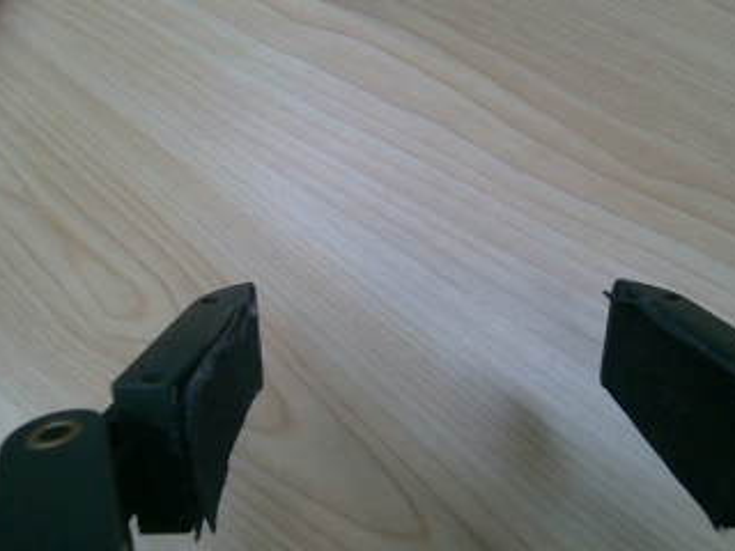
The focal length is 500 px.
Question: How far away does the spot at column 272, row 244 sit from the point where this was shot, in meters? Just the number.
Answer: 0.144

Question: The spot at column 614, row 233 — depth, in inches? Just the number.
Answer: 5.6

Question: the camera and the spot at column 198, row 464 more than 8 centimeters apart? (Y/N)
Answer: N.

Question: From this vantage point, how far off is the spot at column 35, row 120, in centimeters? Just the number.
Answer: 16.7

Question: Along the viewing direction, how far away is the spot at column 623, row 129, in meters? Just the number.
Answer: 0.158

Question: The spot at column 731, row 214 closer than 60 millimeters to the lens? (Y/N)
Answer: N.

